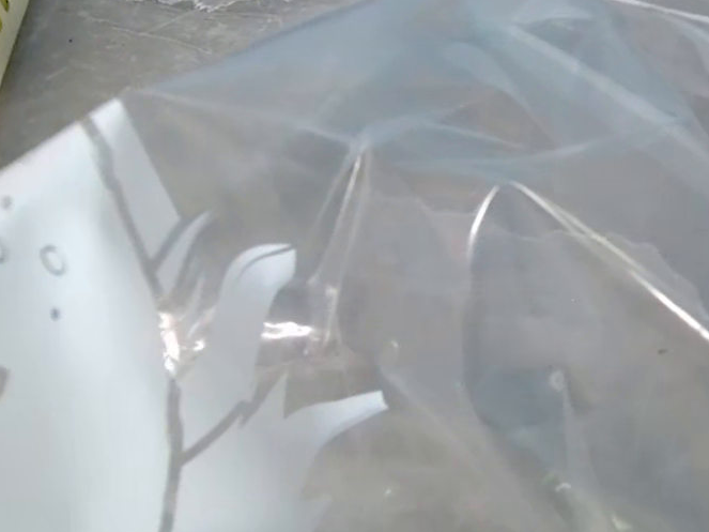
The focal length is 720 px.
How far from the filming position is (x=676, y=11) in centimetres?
24.4

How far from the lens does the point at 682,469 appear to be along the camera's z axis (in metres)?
0.17

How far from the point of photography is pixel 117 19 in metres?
0.33

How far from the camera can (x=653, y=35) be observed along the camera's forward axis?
24.1cm

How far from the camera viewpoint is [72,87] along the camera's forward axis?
12.67 inches

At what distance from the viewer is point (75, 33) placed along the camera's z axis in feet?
1.11

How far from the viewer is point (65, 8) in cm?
34.8
